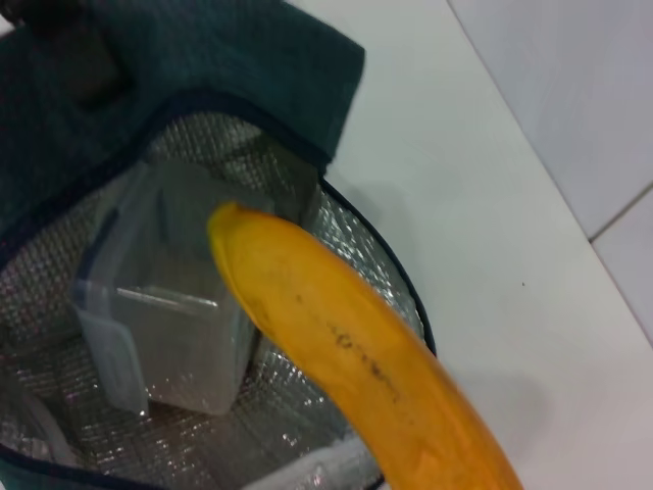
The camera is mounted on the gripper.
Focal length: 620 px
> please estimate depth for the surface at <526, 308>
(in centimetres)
43.1 centimetres.
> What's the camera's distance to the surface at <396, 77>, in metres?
0.511 metres.
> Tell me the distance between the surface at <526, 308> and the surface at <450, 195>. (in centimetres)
10.0 centimetres.
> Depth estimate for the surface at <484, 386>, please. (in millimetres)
401 millimetres.
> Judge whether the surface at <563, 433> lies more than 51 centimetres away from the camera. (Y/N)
N.
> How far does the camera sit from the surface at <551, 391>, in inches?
16.0 inches.
